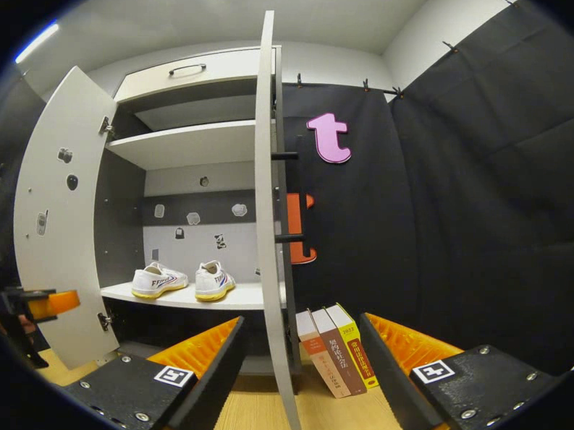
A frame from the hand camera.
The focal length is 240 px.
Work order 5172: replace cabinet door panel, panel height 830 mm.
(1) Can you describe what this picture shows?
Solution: A gripper with orange fingers faces an open white cabinet with a pair of white shoes on a shelf, next to some books leaning together and dark curtains.
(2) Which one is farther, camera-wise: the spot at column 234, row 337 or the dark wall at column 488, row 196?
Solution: The dark wall at column 488, row 196
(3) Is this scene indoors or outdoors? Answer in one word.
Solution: Indoors
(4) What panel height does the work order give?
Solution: The work order gives a panel height of 830 mm.
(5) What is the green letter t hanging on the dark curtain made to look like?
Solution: The letter t on the dark curtain is pink, not green.
